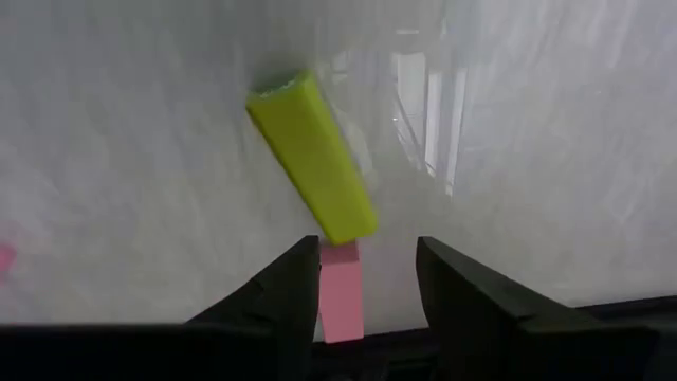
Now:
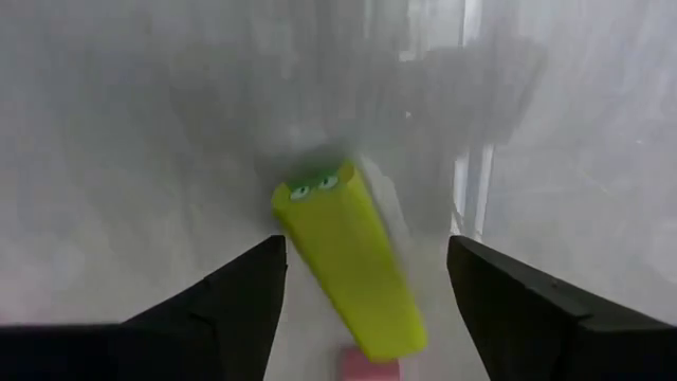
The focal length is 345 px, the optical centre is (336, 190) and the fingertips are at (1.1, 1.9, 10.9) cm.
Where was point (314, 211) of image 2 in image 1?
[277, 109]
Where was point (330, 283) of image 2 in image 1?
[294, 169]
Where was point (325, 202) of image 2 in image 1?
[284, 102]
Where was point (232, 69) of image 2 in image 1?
out of view
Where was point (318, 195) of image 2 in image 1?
[279, 94]
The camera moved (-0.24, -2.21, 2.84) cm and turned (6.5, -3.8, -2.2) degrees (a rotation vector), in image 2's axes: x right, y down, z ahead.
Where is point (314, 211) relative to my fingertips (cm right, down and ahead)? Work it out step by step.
In image 1: (277, 109)
Lens distortion: small
Corrected for the turn = (277, 109) rotated by (-6.5, 3.8, 2.2) degrees = (304, 148)
Shift in y = 148 - 211 = -63 px
Pixels from centre = 148 - 190 = -42 px
Depth = (focal length × move down - pixels from centre × move ahead) / shift = (345 × (-2.21) - (-42) × 2.84) / (-63) = (-762.45 - (-119.28)) / (-63) = -643.17 / (-63) = 10.2 cm
Right of the camera = (x - centre x) × depth / focal length = (314 - 336) × 10.2 / 345 = -0.7 cm
Down from the camera = (y - centre y) × depth / focal length = (211 - 190) × 10.2 / 345 = 0.6 cm
From the fingertips = (right, down, depth) - fingertips = (-0.7, 0.6, 10.2) - (1.1, 1.9, 10.9) = (-1.8, -1.3, -0.7) cm
Would closing now pinch that exact spot? maybe
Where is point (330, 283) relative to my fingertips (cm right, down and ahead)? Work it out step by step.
In image 1: (294, 169)
Lens distortion: small
Corrected for the turn = (294, 169) rotated by (-6.5, 3.8, 2.2) degrees = (317, 207)
Shift in y = 207 - 283 = -76 px
Pixels from centre = 207 - 190 = 17 px
Depth = (focal length × move down - pixels from centre × move ahead) / shift = (345 × (-2.21) - 17 × 2.84) / (-76) = (-762.45 - 48.28) / (-76) = -810.73 / (-76) = 10.7 cm
Right of the camera = (x - centre x) × depth / focal length = (330 - 336) × 10.7 / 345 = -0.2 cm
Down from the camera = (y - centre y) × depth / focal length = (283 - 190) × 10.7 / 345 = 2.9 cm
From the fingertips = (right, down, depth) - fingertips = (-0.2, 2.9, 10.7) - (1.1, 1.9, 10.9) = (-1.3, 1.0, -0.2) cm
Would closing now pinch that exact spot? yes
